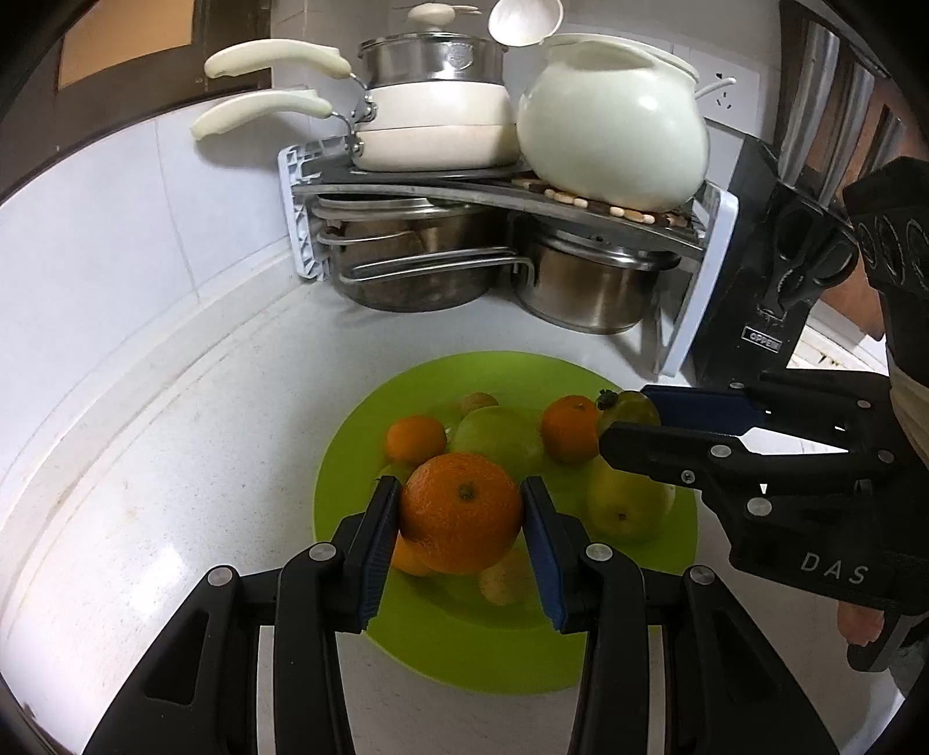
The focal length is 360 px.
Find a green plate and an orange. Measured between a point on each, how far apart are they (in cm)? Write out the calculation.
Green plate: at (436, 625), depth ≈ 13.8 cm
Orange: at (459, 504), depth ≈ 9.8 cm
Gap in the image plane ≈ 7.4 cm
Depth gap = 13.8 - 9.8 = 4.0 cm
Total distance = sqrt(gap in the image plane^2 + depth gap^2) = sqrt(7.4^2 + 4.0^2) = 8.4 cm
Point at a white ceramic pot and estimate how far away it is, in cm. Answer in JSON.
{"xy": [611, 124], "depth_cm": 16.3}
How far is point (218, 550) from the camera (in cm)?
16.4
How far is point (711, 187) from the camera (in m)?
0.173
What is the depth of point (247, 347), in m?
0.304
